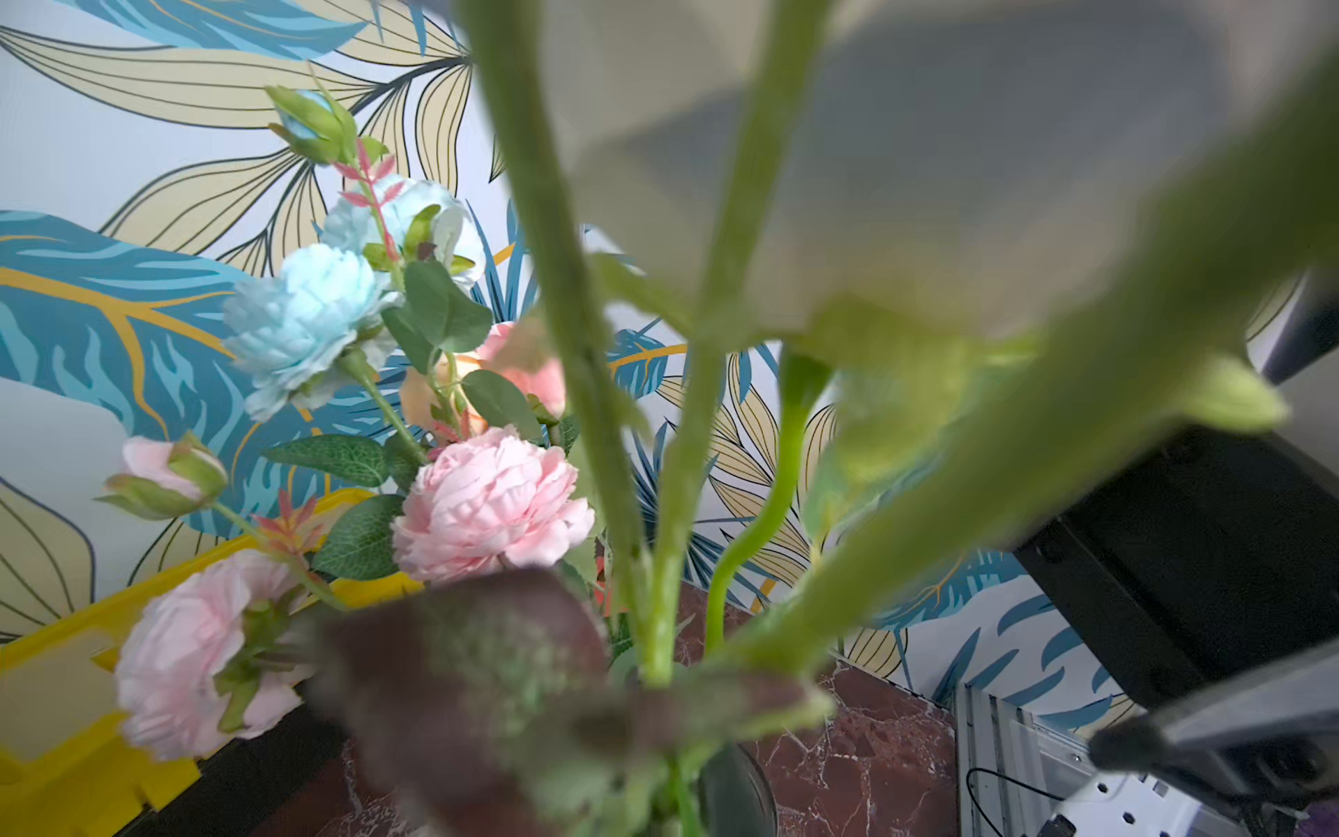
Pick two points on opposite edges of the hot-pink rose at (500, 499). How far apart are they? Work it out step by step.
Real size ≈ 6.6 cm
Edge pixels: (404, 514), (573, 488)
Apparent size = sqrt((573 - 404)^2 + (514 - 488)^2) = 171 px
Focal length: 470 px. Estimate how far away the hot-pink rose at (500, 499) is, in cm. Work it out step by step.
Depth = focal length * real size / apparent size = 470 * 6.6 / 171 = 18.1 cm
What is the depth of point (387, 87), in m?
0.535
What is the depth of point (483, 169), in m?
0.663
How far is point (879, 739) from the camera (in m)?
0.576
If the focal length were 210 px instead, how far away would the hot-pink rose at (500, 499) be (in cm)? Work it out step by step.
Depth = focal length * real size / apparent size = 210 * 6.6 / 171 = 8.1 cm
